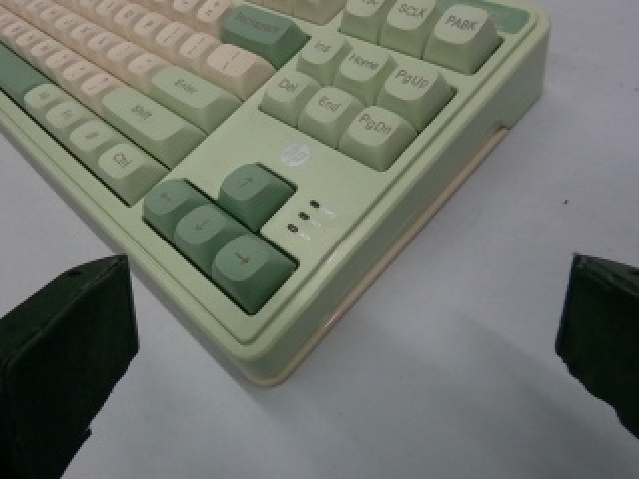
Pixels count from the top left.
Range to pixel (236, 24)? Roughly is fine.
Answer: Looks like 17 cm.
Which is the far one, pixel (284, 194) or pixel (520, 124)?
Answer: Pixel (520, 124), it's more distant.
distance camera pixel (262, 252)
Roughly is fine.
Answer: The camera is 12 cm from pixel (262, 252).
how far is pixel (262, 252) from pixel (236, 24) in real life
Roughly is fine.
Answer: ~11 cm
